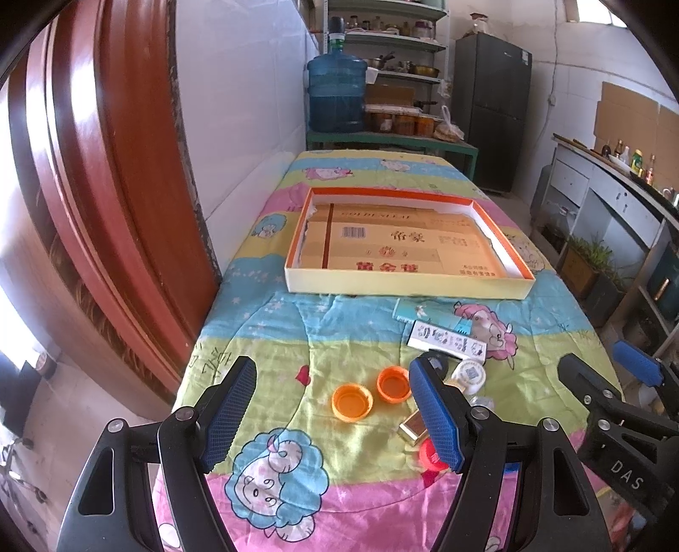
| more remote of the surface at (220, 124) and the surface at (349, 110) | the surface at (349, 110) |
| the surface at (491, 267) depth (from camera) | 0.320m |
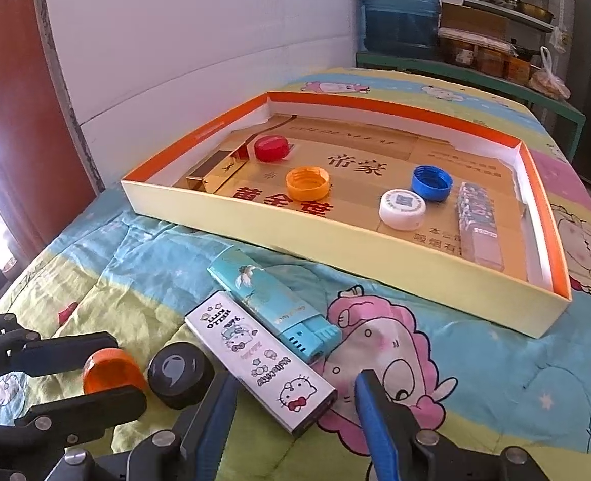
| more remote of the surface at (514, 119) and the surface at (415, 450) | the surface at (514, 119) |
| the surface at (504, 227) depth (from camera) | 0.188m |
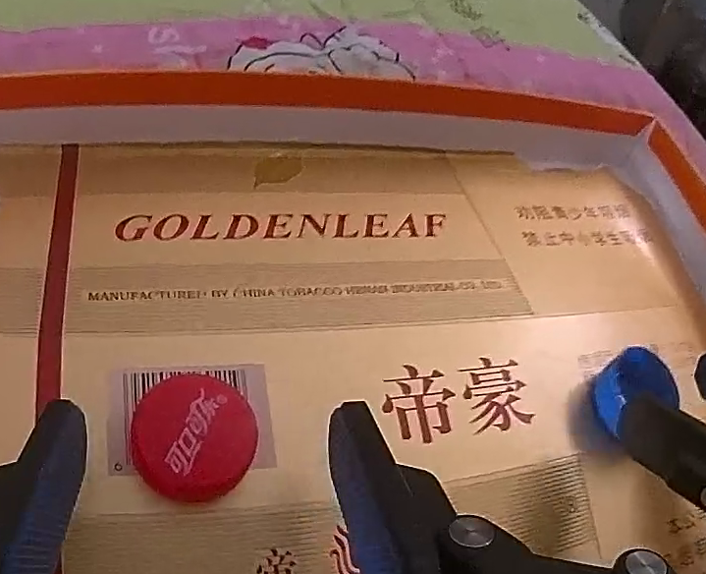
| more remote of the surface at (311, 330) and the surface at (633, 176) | the surface at (633, 176) |
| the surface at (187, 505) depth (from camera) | 0.135m |
